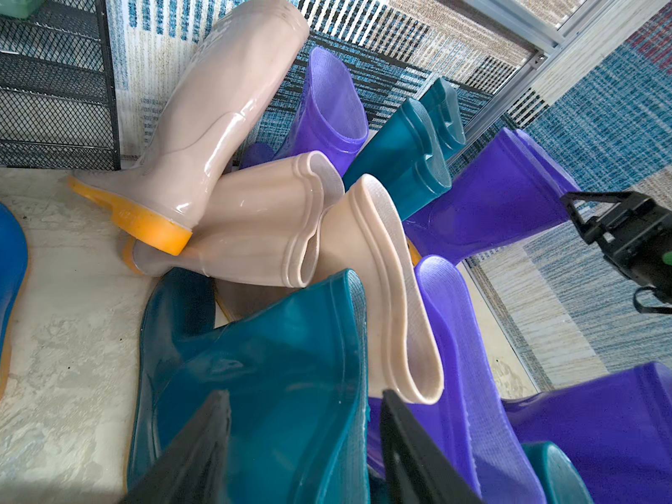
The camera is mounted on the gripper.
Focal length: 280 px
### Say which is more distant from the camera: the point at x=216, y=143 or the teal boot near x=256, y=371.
point at x=216, y=143

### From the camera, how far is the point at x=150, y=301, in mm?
330

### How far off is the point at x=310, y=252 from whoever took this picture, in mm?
250

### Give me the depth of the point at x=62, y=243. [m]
0.332

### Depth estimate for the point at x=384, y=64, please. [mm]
529

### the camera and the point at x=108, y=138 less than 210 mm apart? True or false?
False.

